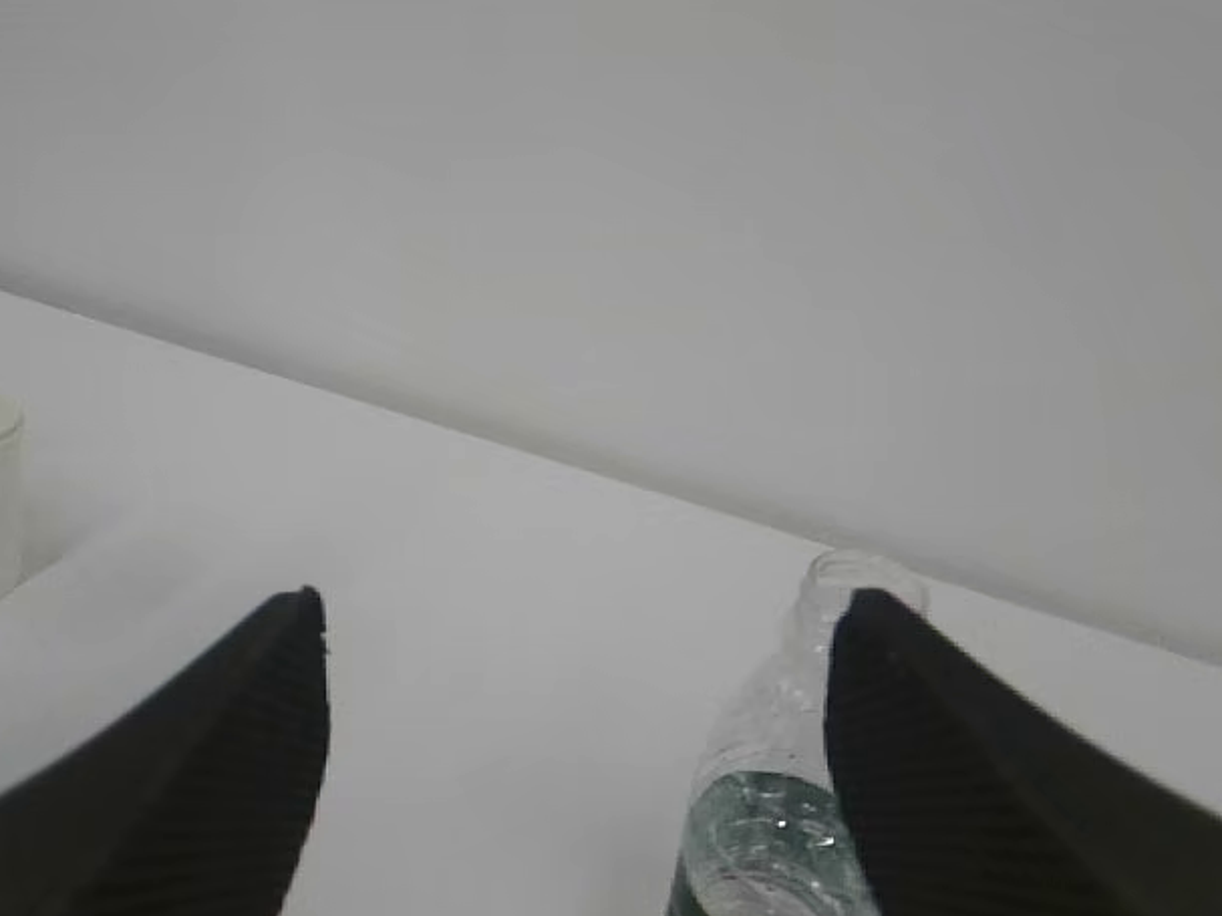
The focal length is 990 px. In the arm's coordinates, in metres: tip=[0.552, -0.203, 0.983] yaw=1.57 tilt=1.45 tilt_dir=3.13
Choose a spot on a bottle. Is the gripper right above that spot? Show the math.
Bottle: at (768, 870)
Where the gripper would land: below the image
Error right in the image ≈ 0.067 m
Error up in the image ≈ 0.067 m
Image right, in the arm's axes = (cos(yaw), sin(yaw)) = (cos(1.57), sin(1.57)) = (0.001, 1.000)
Image up, in the arm's axes = (-sin(yaw), cos(yaw)) = (-1.000, 0.001)
Move = error right × image right + error up × image up = 0.067 × (0.001, 1.000) + 0.067 × (-1.000, 0.001) = (-0.067, 0.067) m
New position = tip + move = (0.552, -0.203) + (-0.067, 0.067) = (0.485, -0.136) m
Distance to move = √((-0.067)² + 0.067²) = 0.095 m
Lined up (within 0.02 m)? 0.095 ≥ 0.02, so no
